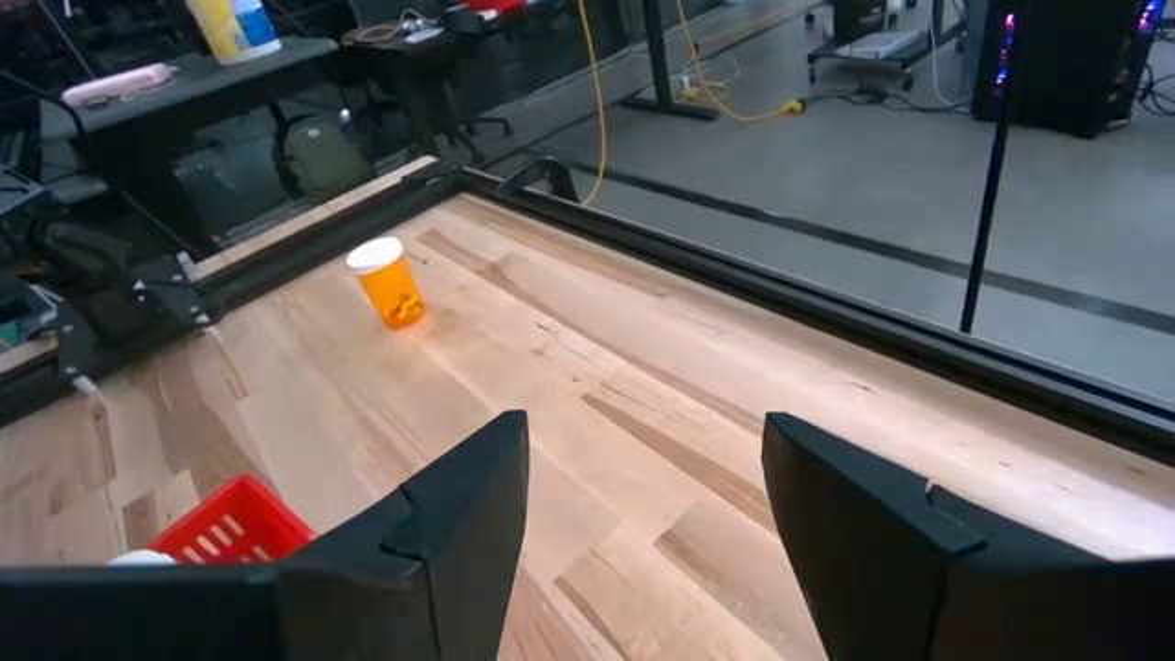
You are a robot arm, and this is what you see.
Along the camera's viewing axis, the orange bottle located at (x=377, y=259) is 48 cm out.
Side to side, the width of the orange bottle located at (x=377, y=259) is about 4 cm.
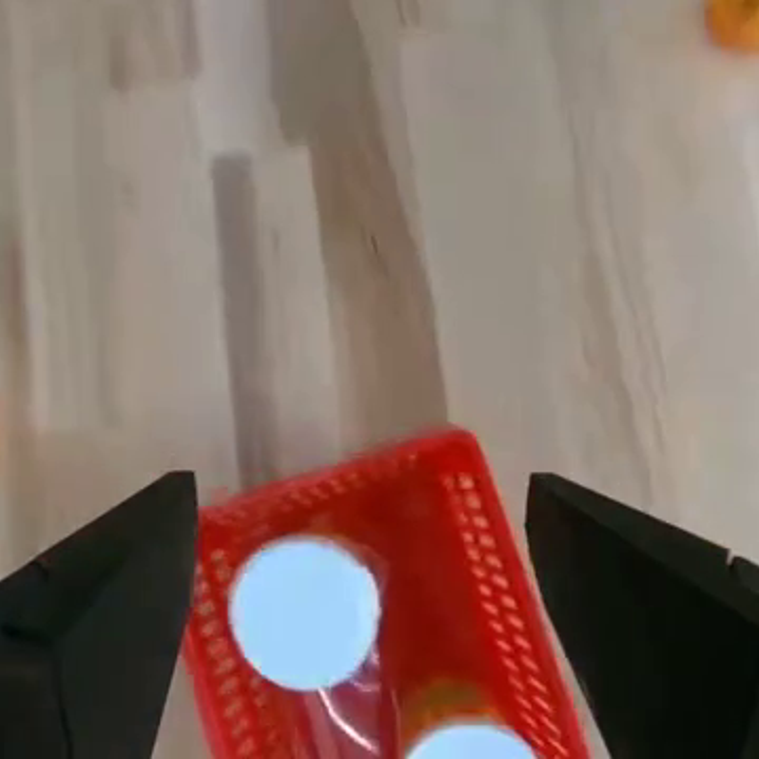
Along the camera's viewing axis, the white cap located at (x=306, y=591) is 21 cm out.
Side to side, the width of the white cap located at (x=306, y=591) is about 4 cm.
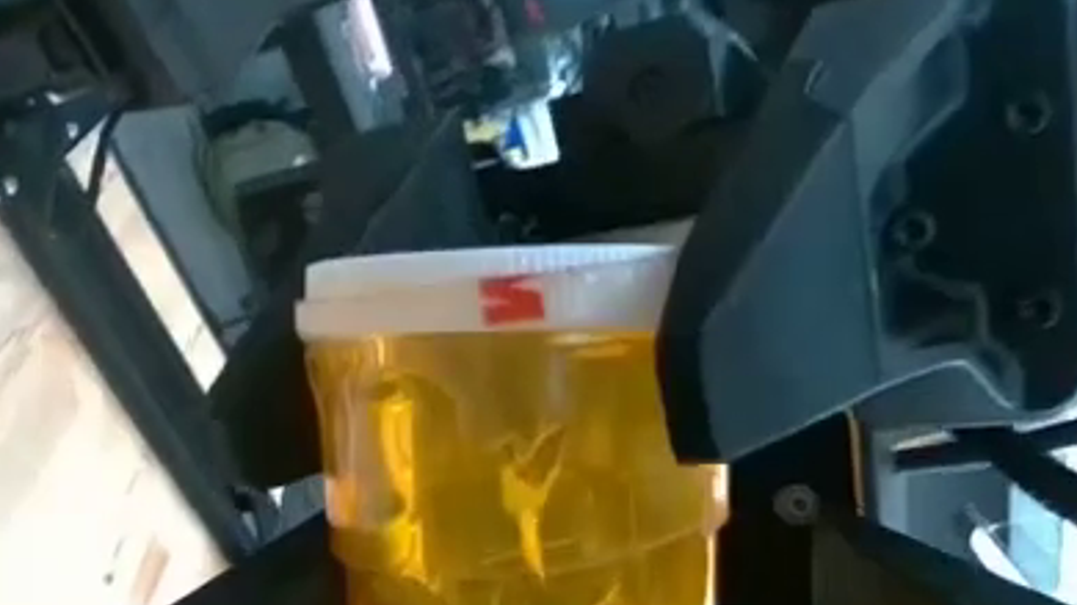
Along the camera's viewing axis, the white cap located at (x=528, y=288) is 8 cm out.
